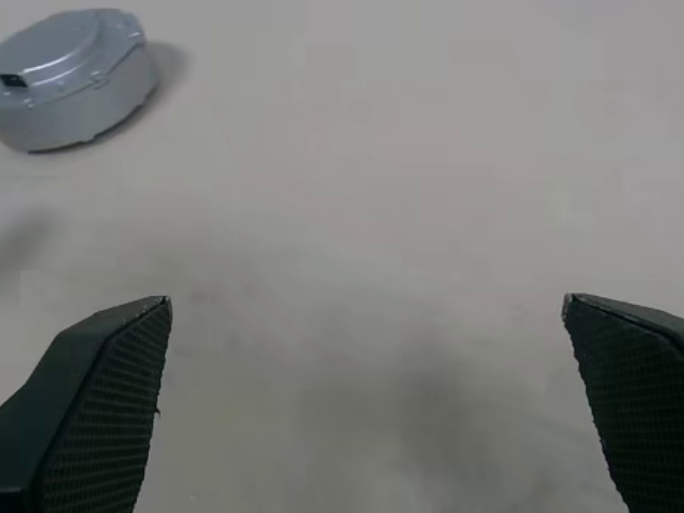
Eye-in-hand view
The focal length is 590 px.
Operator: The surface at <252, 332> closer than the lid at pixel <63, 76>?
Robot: Yes
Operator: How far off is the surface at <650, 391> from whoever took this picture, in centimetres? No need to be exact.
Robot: Estimated at 8 centimetres.
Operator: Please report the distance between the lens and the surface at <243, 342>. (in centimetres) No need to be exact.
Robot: The camera is 19 centimetres from the surface at <243, 342>.
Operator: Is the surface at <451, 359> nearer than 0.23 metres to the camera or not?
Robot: Yes
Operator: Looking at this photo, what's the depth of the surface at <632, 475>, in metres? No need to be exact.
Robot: Depth: 0.08 metres.
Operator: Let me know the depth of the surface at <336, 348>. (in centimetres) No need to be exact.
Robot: Close to 19 centimetres.
